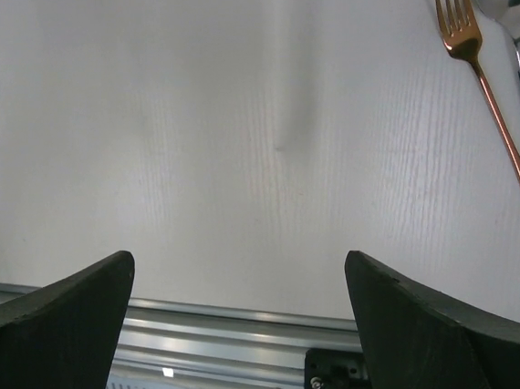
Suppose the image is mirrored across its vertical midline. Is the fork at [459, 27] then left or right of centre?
Left.
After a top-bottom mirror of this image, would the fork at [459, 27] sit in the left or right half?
Right.
